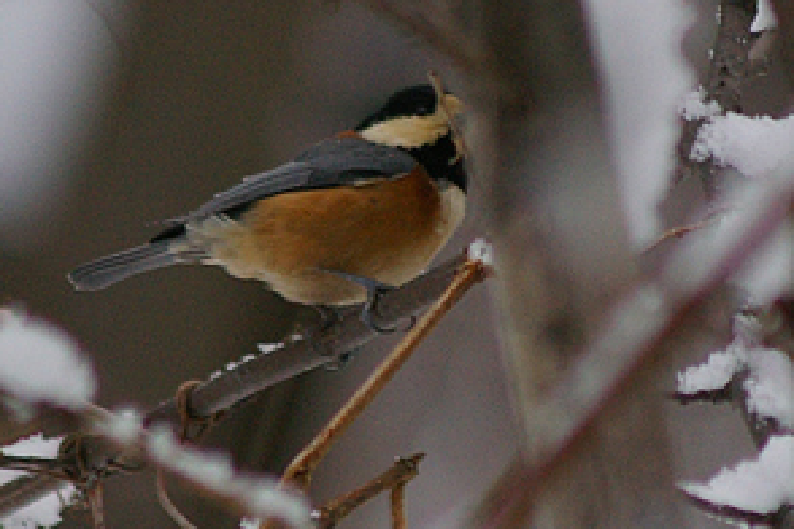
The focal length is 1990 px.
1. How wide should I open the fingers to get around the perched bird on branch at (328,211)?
Roughly 0.053 m.
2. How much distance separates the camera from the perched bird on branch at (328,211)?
Roughly 0.654 m.
